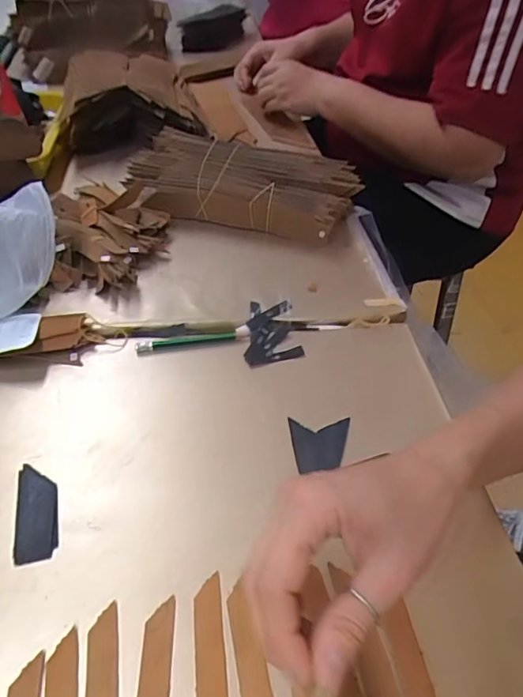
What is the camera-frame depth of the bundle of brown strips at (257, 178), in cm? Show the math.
Opposite edges: (128, 162), (351, 208)
Physical size across the line of sight ≈ 27.4 cm
Size in the image = √((351 − 128)² + (208 − 162)²) = 228 px
Focal length ≈ 510 px
Depth = focal length × physical size ÷ size in the image = 510 × 27.4 ÷ 228 = 61.3 cm
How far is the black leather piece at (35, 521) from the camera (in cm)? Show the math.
Opposite edges: (26, 464), (19, 566)
Physical size across the line of sight ≈ 6.8 cm
Size in the image = √((26 − 19)² + (566 − 464)²) = 102 px
Depth = focal length × physical size ÷ size in the image = 510 × 6.8 ÷ 102 = 34.0 cm
